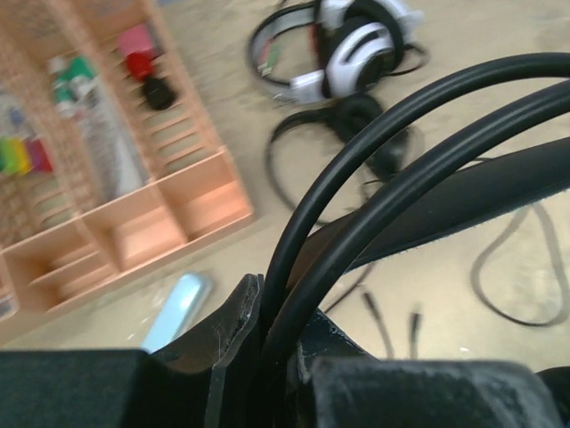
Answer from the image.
How far away does the point at <53, 85> sit from the point where this was shot (centimetres)? Digits only.
Answer: 50
As seen in the photo, which lies farther from the camera: the point at <260, 253> or the point at <477, 177>?
Answer: point at <260, 253>
Range to the point at <478, 114> (centimetres)? Digits only.
Answer: 53
Quick one: depth of the point at <151, 93> (centimetres)? Digits only.
Answer: 49
